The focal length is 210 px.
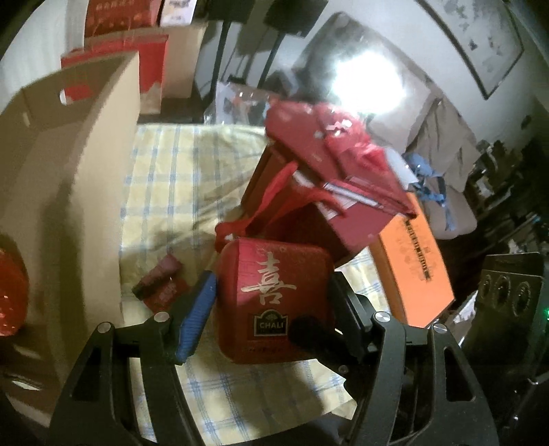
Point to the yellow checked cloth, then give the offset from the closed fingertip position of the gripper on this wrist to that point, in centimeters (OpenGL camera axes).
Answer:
(171,178), offset (-12.6, 8.8, -10.8)

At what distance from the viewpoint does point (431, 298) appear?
0.289 metres

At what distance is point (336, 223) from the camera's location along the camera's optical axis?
16.2 cm

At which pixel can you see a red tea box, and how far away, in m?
(274, 294), 0.117 m

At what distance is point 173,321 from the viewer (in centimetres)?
7.4

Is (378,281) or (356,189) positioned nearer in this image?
(356,189)

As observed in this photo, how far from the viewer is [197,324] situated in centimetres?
8.3

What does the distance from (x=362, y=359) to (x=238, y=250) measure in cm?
8.6

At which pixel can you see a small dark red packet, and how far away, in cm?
(158, 278), 17.5 cm

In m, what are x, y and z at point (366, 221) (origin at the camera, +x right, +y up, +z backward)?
(0.085, 0.000, -0.178)

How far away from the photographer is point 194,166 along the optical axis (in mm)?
259

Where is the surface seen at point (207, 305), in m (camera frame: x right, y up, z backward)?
(-0.033, -0.042, -0.097)

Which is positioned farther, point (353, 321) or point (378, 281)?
point (378, 281)

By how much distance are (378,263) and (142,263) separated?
0.315 m

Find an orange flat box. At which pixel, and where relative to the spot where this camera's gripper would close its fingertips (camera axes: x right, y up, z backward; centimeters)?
(411,267), offset (24.1, -4.5, -17.4)

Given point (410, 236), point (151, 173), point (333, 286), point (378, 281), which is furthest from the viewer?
point (410, 236)

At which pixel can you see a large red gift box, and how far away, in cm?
(308, 220), 17.3 cm

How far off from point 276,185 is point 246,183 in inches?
4.49

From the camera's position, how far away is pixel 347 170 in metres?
0.167

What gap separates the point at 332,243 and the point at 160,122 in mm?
594

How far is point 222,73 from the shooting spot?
0.839 metres

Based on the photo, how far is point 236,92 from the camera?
616 millimetres

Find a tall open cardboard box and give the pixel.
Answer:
(69, 189)
